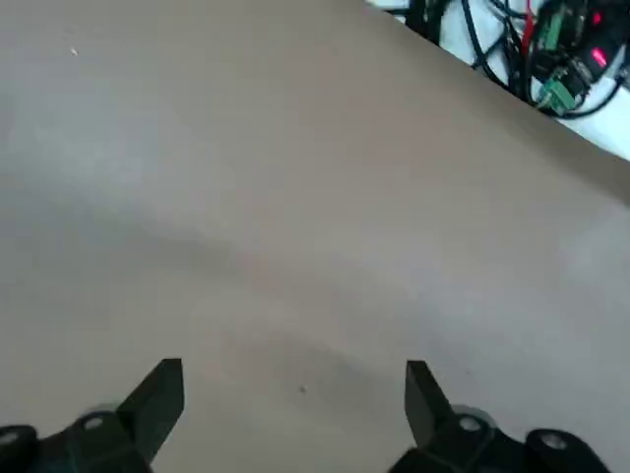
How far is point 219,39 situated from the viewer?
11.19 inches

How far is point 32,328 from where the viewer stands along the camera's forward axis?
0.272 meters

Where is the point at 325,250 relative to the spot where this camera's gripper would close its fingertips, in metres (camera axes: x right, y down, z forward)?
(0.015, -0.044, 0.146)

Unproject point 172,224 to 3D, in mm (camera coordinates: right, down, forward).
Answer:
(-107, -13, 284)

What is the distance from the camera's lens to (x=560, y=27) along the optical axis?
290mm

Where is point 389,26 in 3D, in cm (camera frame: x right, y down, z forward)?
(5.8, -17.2, 30.2)

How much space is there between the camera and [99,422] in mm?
96

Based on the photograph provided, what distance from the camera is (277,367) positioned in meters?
0.301

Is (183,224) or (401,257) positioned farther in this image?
(401,257)

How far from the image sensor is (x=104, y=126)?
275mm

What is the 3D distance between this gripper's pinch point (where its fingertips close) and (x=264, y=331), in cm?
14.7

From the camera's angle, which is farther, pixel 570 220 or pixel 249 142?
pixel 570 220

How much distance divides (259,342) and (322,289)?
0.064 meters

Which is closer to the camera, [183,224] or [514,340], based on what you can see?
[183,224]

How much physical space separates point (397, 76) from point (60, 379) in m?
0.344

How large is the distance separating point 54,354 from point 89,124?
0.168 metres

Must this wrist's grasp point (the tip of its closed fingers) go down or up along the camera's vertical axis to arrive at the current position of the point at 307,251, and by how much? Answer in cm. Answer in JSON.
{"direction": "up", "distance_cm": 4.3}

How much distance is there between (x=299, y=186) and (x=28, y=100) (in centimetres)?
20.1

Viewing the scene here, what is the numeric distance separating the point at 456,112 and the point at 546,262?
0.152 metres

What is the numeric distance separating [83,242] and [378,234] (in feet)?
0.728

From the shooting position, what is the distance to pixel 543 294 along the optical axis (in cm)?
33.2

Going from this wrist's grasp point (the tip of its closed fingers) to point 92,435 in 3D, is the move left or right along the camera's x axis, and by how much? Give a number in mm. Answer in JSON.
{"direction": "left", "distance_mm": 46}

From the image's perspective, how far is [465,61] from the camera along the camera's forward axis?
309 millimetres

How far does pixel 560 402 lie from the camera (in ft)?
1.114

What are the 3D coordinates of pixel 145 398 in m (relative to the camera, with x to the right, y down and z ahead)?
(-0.050, 0.046, 0.111)
